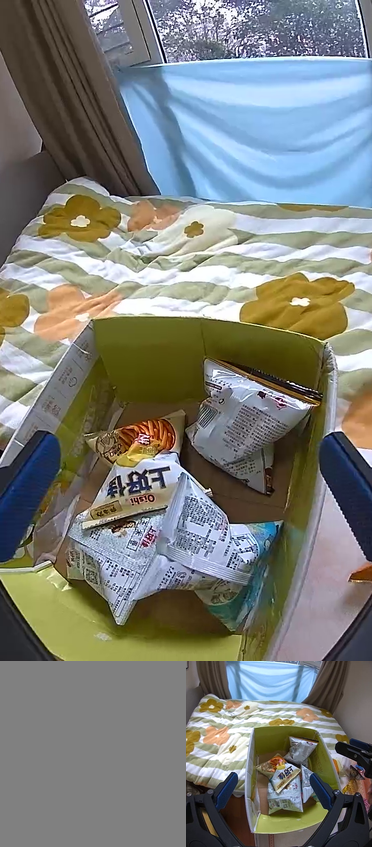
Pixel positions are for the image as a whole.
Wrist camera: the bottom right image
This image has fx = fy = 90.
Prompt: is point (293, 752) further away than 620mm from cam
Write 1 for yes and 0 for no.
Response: 0

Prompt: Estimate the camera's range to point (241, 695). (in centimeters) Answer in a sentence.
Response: Seen from the camera, point (241, 695) lies at a depth of 109.6cm.

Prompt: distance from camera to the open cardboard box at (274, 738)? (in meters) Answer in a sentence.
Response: The open cardboard box at (274, 738) lies at roughly 0.325m from the camera.

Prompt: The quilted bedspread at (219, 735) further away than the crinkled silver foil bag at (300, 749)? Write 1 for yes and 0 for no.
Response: 1

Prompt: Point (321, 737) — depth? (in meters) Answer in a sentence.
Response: Along the camera's viewing axis, point (321, 737) is 0.299m out.

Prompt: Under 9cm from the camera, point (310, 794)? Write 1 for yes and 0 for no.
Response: 0

